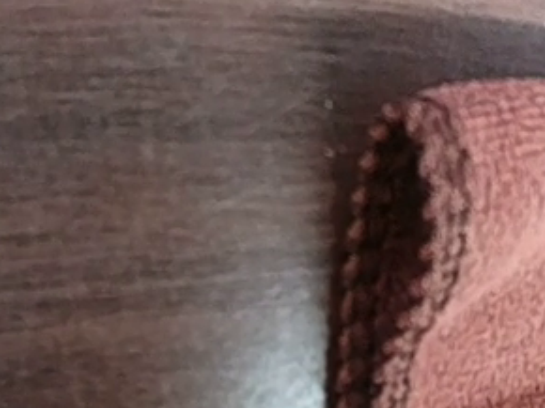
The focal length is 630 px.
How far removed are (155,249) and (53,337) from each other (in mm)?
16

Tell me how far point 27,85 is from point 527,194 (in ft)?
0.196

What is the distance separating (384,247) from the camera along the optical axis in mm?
78

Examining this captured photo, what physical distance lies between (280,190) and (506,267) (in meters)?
0.032

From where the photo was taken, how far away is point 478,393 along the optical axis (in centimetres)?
8.6

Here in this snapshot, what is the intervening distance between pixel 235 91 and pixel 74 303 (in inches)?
1.24

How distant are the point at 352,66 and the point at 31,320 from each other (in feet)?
0.163

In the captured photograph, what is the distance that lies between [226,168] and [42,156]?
0.85 inches

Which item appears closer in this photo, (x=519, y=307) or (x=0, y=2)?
(x=0, y=2)

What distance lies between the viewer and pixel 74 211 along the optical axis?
70 millimetres

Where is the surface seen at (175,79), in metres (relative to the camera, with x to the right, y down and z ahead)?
(-0.011, -0.014, 0.072)

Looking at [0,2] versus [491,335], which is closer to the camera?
[0,2]

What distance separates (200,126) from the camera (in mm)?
73

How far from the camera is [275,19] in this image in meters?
0.074

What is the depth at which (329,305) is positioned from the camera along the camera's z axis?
0.267 feet

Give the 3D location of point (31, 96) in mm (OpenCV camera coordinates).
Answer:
(-27, -13, 67)

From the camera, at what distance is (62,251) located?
7.1 cm

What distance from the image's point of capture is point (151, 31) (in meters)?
0.070

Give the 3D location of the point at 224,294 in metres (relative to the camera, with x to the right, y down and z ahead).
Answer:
(-0.006, 0.011, 0.077)

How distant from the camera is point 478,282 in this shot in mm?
77
